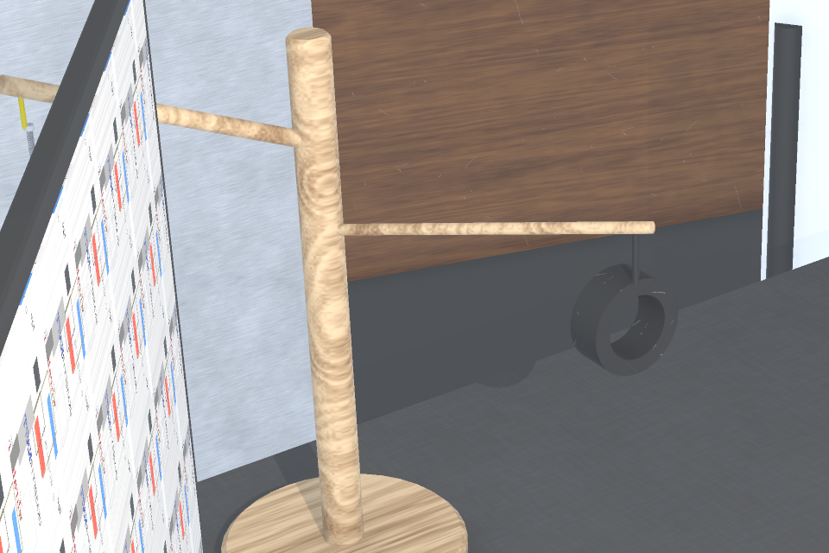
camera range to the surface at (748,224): 351 cm
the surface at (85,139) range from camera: 59 cm
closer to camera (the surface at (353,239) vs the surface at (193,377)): the surface at (193,377)
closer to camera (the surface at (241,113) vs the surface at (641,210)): the surface at (241,113)
